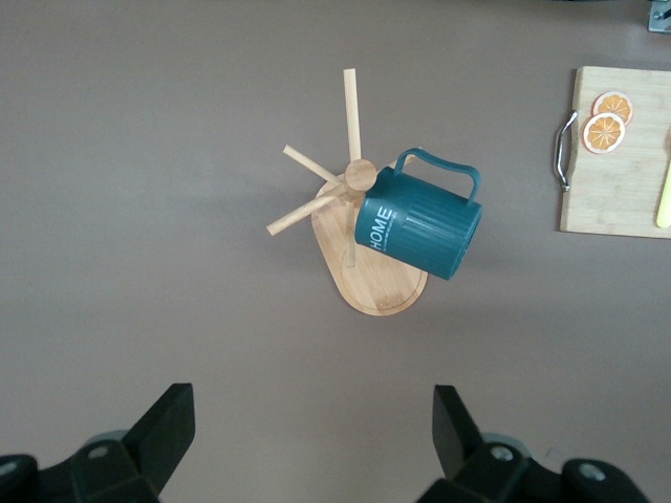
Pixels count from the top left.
**Question:** What's the length of the vector from the cup @ (419, 224) to the spot at pixel (536, 394) in centimeters?
**Answer:** 44.2 cm

**Question:** What's the length of the vector from the spot at pixel (557, 177) to the spot at pixel (419, 288) in centimeters?
**Answer:** 26.6 cm

**Question:** What's the length of the vector from the spot at pixel (542, 385) to the spot at pixel (157, 305) in centimeters?
**Answer:** 60.4 cm

**Question:** What's the length of the vector from the spot at pixel (268, 80) to the spot at pixel (173, 92) in centimeters?
**Answer:** 13.8 cm

**Question:** Does the cup @ (419, 224) sit beyond the 80 cm mark from the camera?
**Answer:** No

**Question:** What's the range from the camera to the spot at pixel (542, 385) in centimeters?
**Answer:** 63.1 cm

